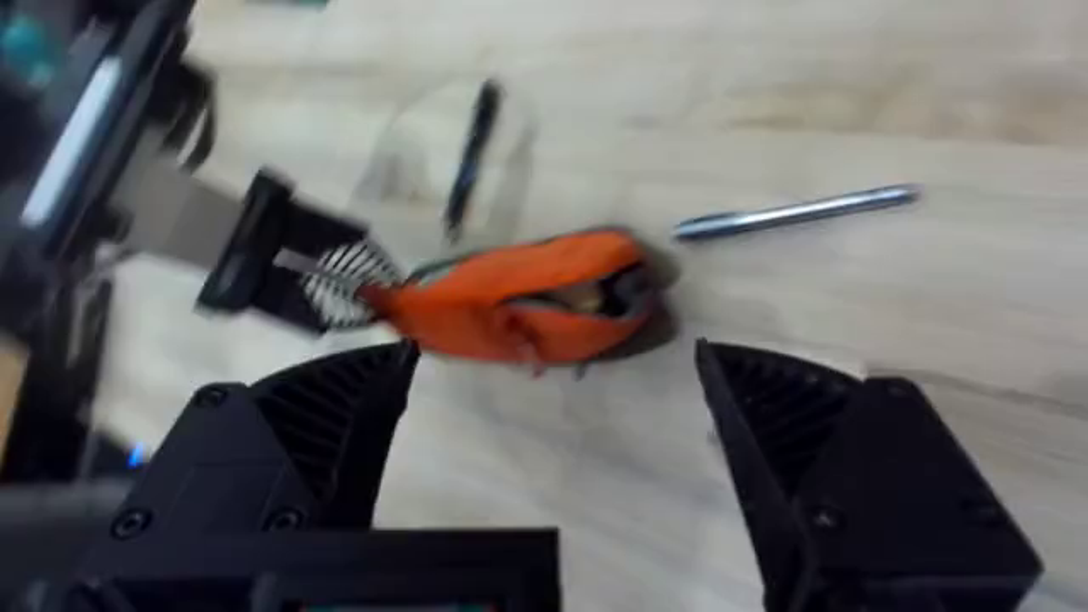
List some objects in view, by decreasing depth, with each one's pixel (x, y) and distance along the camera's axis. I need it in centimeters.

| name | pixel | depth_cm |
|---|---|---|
| black pen | [487, 107] | 52.6 |
| silver pen | [888, 196] | 35.6 |

